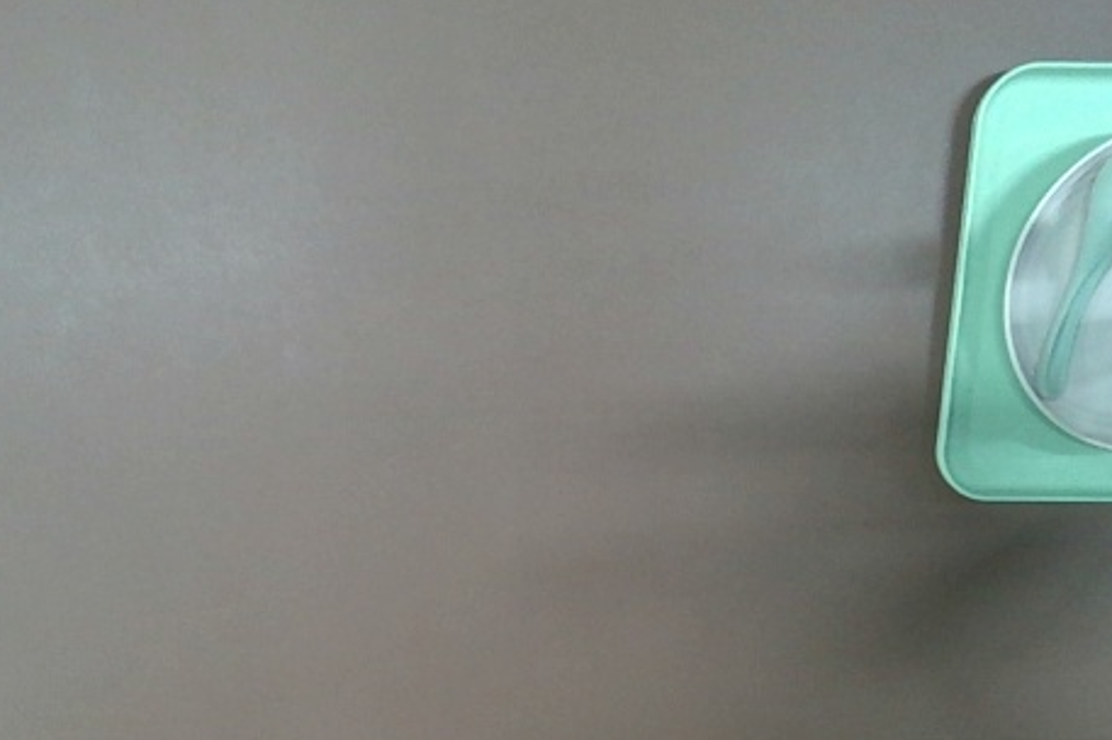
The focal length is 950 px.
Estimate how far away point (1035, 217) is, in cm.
57.1
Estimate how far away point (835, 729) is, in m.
0.647
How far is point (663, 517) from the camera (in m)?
0.621
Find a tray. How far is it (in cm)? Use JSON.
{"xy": [969, 276], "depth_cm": 58.6}
